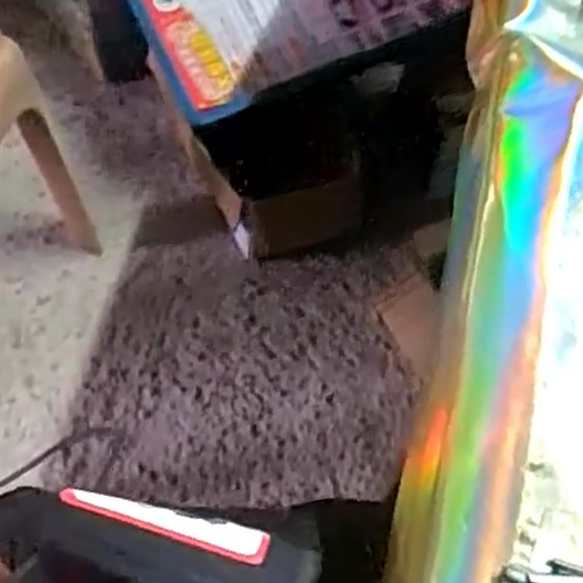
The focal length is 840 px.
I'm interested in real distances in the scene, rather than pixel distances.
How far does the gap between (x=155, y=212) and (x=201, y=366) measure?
0.706 ft

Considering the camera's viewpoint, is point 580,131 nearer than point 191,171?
Yes

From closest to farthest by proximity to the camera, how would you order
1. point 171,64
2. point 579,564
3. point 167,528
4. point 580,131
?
point 167,528
point 579,564
point 580,131
point 171,64

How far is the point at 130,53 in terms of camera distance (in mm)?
1061

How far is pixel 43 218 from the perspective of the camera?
3.441 feet

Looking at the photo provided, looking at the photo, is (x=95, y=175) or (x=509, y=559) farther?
(x=95, y=175)

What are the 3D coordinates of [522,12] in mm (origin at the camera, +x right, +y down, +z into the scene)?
(154, -187, 562)

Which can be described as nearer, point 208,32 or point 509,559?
point 509,559

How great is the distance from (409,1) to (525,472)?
728 millimetres

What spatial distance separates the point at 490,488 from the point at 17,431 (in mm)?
705

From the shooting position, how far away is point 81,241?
1.055 metres

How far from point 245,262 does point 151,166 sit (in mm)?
180

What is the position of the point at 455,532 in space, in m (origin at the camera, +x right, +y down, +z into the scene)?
(0.077, 0.114, 0.406)

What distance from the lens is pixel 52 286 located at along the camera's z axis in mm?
1018

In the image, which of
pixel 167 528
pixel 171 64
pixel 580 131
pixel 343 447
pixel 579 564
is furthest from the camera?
pixel 171 64

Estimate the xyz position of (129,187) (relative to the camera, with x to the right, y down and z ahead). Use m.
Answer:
(-0.211, -0.136, 1.084)

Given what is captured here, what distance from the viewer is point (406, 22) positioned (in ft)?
3.275

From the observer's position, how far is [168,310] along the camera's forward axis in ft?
3.373

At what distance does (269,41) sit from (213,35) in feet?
0.226

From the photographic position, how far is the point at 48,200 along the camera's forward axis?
104.7cm

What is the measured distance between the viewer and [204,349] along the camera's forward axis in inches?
39.52

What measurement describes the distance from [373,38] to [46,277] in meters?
0.490

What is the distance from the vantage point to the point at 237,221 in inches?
40.22
